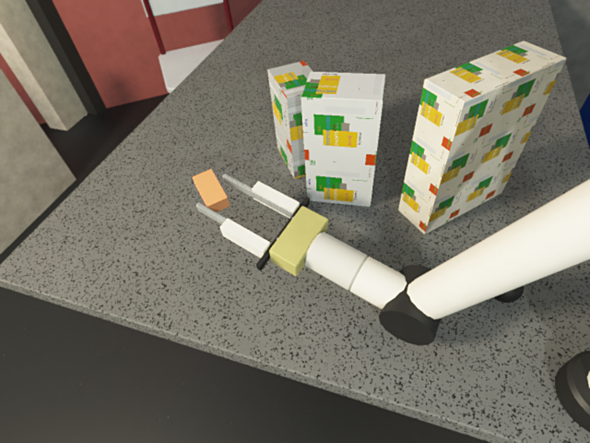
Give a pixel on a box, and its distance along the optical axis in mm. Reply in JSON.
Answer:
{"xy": [341, 135], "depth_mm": 505}

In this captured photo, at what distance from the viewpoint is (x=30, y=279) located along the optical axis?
1.802ft

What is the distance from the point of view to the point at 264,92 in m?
0.851

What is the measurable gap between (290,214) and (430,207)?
7.62 inches

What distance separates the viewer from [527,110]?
1.529ft

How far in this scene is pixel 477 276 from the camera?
318mm

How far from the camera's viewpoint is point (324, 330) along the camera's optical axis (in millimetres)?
465

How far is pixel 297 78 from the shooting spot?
0.567 m

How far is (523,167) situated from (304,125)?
1.297 ft

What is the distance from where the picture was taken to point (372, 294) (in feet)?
1.368

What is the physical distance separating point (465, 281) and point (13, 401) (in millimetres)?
1589

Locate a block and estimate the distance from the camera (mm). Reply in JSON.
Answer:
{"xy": [211, 191], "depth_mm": 494}

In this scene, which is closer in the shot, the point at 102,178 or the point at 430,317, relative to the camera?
the point at 430,317

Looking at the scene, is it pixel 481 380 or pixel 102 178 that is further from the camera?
pixel 102 178

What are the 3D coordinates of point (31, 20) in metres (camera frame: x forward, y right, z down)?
(2.047, -1.441, -1.098)

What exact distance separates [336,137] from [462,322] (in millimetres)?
285

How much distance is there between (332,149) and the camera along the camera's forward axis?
52.7 cm

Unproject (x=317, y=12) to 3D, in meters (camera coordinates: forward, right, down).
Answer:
(1.139, 0.069, -0.636)

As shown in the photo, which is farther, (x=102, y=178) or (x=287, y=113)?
(x=102, y=178)
